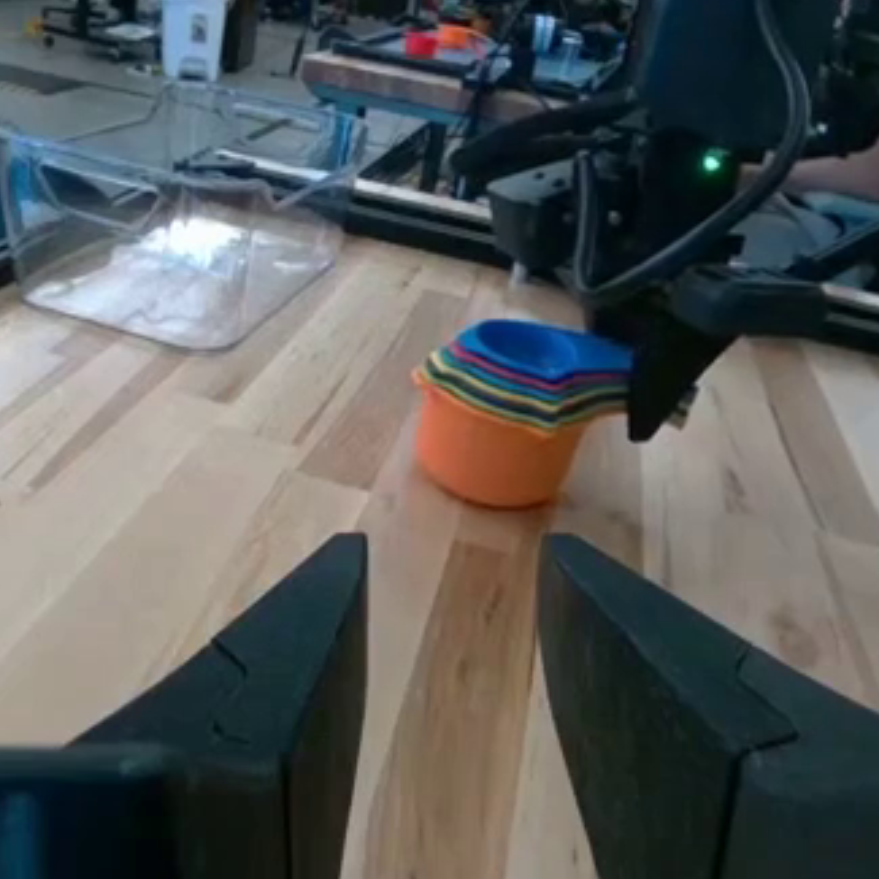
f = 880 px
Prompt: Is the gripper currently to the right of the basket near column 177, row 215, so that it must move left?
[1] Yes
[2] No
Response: 1

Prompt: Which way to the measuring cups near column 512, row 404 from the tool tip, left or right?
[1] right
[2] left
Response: 1

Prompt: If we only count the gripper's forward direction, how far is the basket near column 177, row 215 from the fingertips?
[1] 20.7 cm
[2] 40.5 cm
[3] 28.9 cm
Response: 2

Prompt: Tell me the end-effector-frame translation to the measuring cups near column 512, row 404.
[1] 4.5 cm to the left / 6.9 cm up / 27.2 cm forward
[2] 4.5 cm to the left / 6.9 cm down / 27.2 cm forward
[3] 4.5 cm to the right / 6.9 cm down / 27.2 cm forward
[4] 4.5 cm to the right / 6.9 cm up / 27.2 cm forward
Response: 3

